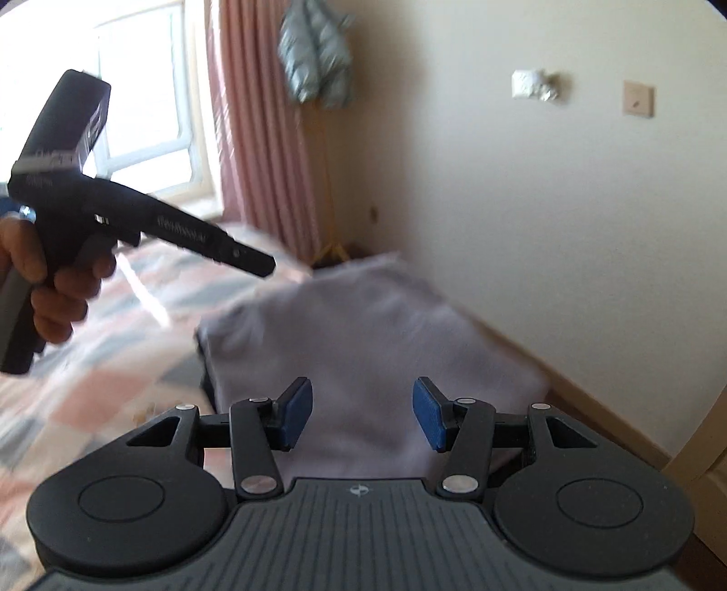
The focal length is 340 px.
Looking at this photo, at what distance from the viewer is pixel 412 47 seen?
1.033 m

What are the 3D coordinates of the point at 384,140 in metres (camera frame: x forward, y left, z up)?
(1.424, -0.100, 0.763)

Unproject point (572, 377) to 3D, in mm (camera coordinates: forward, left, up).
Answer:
(944, -689, -233)

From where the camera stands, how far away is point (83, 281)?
6.06 inches

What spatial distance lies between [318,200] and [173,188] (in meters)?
1.237

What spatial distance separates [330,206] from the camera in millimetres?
1958

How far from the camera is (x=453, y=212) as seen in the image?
1.220 metres

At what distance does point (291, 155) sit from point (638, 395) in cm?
187.9

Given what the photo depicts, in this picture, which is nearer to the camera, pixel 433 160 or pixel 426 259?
pixel 433 160

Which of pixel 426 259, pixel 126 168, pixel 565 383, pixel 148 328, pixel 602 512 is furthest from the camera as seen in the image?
pixel 126 168

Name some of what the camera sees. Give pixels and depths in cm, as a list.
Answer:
- pink curtain [263,136]: 155.4 cm

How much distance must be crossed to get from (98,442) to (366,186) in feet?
5.397

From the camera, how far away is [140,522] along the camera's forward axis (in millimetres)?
39

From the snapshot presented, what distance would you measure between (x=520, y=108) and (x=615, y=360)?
784mm

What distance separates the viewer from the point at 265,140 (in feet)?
5.167

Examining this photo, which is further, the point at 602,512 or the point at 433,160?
the point at 433,160

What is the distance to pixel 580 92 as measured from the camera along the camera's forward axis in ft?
1.952

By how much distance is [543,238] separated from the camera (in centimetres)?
90.0
